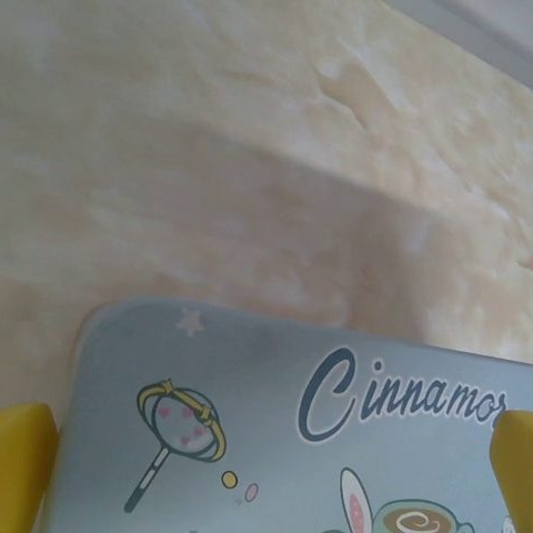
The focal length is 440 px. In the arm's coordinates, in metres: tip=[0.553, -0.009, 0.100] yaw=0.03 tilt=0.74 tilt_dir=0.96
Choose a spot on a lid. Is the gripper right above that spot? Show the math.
Lid: at (345, 433)
Spot straight below the gripper: (265, 424)
Gap right in the picture ≈ 0.023 m
Gap up in the picture ≈ -0.004 m
Picture right, in the arm's axes = (cos(yaw), sin(yaw)) = (cos(0.03), sin(0.03)) = (1.000, 0.030)
Picture up, in the arm's axes = (-sin(yaw), cos(yaw)) = (-0.030, 1.000)
Move = gap right × picture right + gap up × picture up = 0.023 × (1.000, 0.030) + (-0.004) × (-0.030, 1.000) = (0.023, -0.003) m
Target = tip + move = (0.553, -0.009) + (0.023, -0.003) = (0.576, -0.012) m
Distance to move = √(0.023² + (-0.003)²) = 0.023 m
Lined up (within 0.02 m)? 0.023 ≥ 0.02, so no
